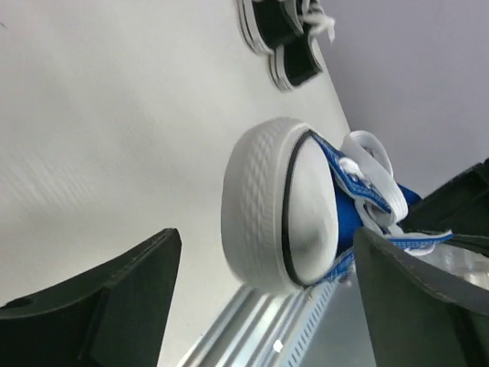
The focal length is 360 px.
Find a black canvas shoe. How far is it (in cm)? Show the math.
Position in the image: (296, 62)
Endpoints: (281, 89), (325, 14)
Apparent size = sqrt((325 - 281)^2 + (89 - 14)^2) = 87 px
Actual size: about 12.9 cm
Distance from the camera = focal length * actual size / apparent size = 360 * 12.9 / 87 = 53.4 cm
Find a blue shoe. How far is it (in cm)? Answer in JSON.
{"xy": [297, 195], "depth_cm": 15.2}
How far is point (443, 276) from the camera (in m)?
0.092
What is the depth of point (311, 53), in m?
0.534
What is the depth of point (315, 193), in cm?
16.0
